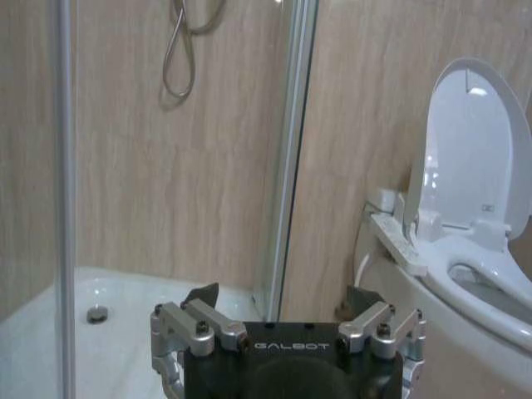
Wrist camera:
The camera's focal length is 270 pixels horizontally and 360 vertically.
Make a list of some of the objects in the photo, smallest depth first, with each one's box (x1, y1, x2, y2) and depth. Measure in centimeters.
1. glass shower door: [0, 0, 73, 399]; 83.2 cm
2. white toilet: [355, 59, 532, 398]; 88.8 cm
3. metal drain cover: [86, 305, 108, 324]; 96.1 cm
4. glass shower door: [74, 0, 316, 399]; 108.4 cm

